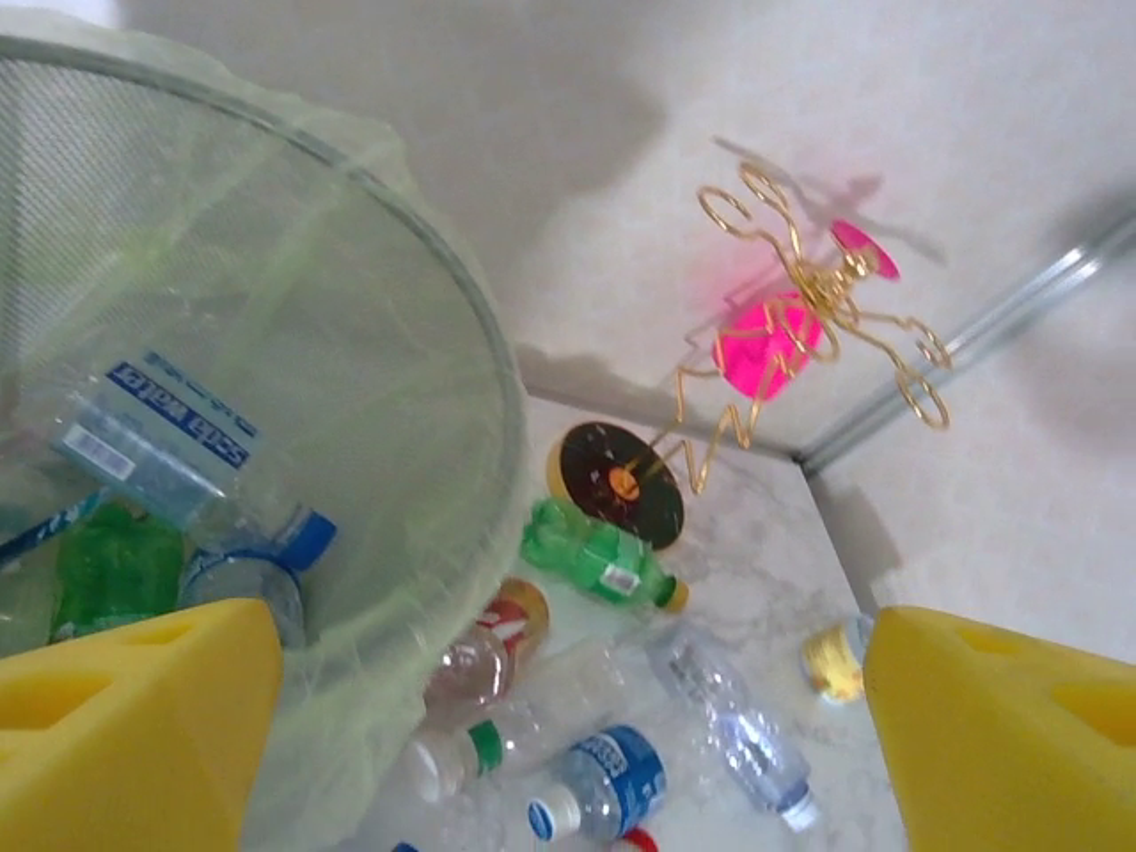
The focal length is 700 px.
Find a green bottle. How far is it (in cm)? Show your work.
Position in the image: (613, 567)
Edge pixels: (589, 594), (623, 529)
Size in the image = sqrt((623 - 589)^2 + (594 - 529)^2) = 73 px
Physical size: about 6.1 cm
Distance from the camera = focal length * physical size / size in the image = 700 * 6.1 / 73 = 58.5 cm
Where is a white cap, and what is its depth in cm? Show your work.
Position in the image: (554, 815)
Edge pixels: (532, 825), (578, 802)
Size in the image = sqrt((578 - 532)^2 + (825 - 802)^2) = 51 px
Physical size: about 3.3 cm
Distance from the camera = focal length * physical size / size in the image = 700 * 3.3 / 51 = 45.3 cm
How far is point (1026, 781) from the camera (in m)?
0.06
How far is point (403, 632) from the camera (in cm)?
19.9
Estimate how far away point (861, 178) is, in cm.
60.8
